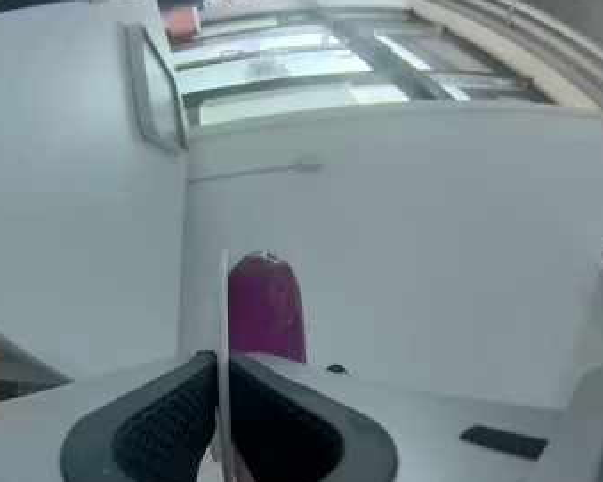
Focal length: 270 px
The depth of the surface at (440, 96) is 192.1 centimetres.
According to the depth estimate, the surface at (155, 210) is 50.1 centimetres from the camera.
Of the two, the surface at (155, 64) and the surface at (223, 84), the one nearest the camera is the surface at (155, 64).
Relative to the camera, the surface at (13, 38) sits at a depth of 10.6 centimetres.
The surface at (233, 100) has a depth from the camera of 174.1 centimetres.
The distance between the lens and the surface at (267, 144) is 113.1 centimetres.
